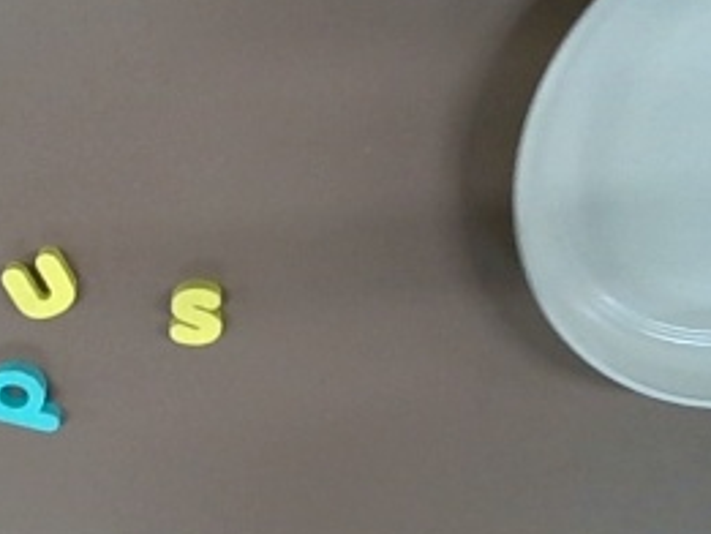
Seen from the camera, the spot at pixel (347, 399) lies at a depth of 43.3 cm.
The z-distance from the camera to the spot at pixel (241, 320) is 41.1 cm.
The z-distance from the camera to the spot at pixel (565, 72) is 37.6 cm.
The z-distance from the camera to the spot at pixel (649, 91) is 39.0 cm.
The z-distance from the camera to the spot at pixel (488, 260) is 41.5 cm.
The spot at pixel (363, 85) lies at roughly 37.9 cm from the camera.
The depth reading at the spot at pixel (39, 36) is 35.6 cm.
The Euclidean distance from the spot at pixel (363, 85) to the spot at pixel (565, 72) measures 7.0 cm.
